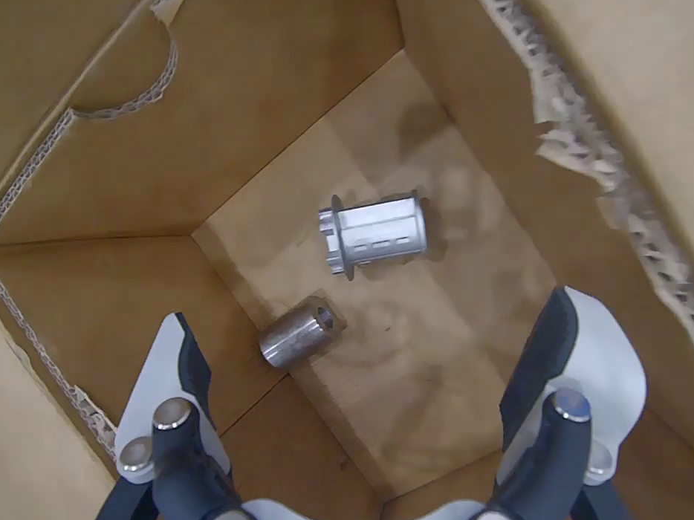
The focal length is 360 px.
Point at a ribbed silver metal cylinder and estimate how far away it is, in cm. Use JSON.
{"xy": [309, 325], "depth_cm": 25.1}
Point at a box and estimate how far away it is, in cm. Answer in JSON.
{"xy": [180, 72], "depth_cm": 14.3}
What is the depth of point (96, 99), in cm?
13.3
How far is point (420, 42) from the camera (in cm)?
19.1
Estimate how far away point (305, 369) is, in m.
0.295
